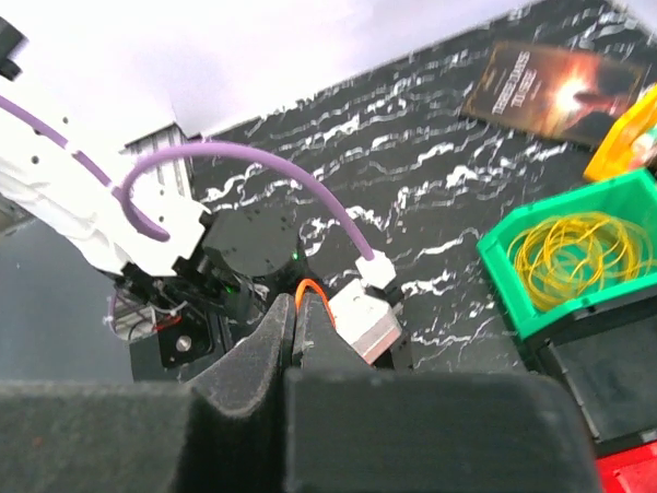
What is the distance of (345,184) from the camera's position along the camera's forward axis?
67.1 centimetres

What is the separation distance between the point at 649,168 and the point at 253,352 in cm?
62.3

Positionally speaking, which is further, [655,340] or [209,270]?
[655,340]

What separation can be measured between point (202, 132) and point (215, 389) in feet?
2.658

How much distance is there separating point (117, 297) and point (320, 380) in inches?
27.27

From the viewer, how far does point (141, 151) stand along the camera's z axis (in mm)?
800

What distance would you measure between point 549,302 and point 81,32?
2.234ft

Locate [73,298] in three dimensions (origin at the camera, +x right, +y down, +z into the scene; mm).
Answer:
(-369, 76, 678)

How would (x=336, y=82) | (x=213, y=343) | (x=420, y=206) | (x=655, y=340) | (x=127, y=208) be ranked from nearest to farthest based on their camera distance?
1. (x=127, y=208)
2. (x=655, y=340)
3. (x=213, y=343)
4. (x=420, y=206)
5. (x=336, y=82)

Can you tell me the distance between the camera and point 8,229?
2.551 ft

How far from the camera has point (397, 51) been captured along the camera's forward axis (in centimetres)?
77.7

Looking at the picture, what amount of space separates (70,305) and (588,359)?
66.7 cm

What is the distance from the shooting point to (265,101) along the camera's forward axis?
0.807 m

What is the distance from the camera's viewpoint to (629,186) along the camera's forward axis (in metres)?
0.498

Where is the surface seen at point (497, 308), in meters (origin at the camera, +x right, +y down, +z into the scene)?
(0.192, 0.071, 0.538)

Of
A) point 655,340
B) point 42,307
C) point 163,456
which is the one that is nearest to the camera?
point 163,456

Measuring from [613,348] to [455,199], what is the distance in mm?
249

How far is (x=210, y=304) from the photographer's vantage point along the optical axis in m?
0.416

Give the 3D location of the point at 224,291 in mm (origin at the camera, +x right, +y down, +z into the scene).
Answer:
(-89, 38, 405)

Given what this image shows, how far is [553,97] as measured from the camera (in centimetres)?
65.2

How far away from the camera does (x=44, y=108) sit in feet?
1.027

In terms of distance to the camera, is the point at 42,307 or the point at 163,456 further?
the point at 42,307

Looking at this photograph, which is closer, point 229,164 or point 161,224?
point 161,224
